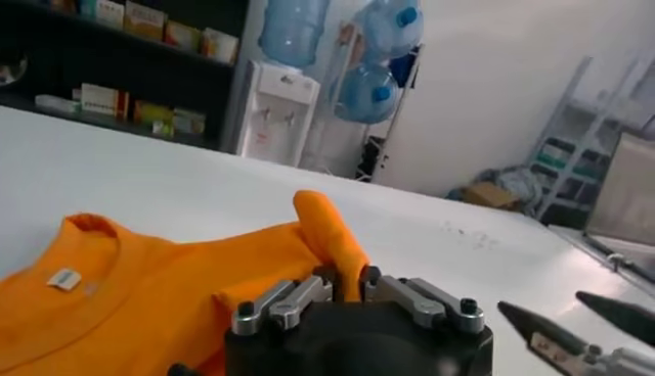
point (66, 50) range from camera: 1.4 meters
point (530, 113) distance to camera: 2.3 meters
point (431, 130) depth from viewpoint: 2.1 meters
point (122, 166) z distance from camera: 0.4 meters
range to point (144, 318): 0.2 meters
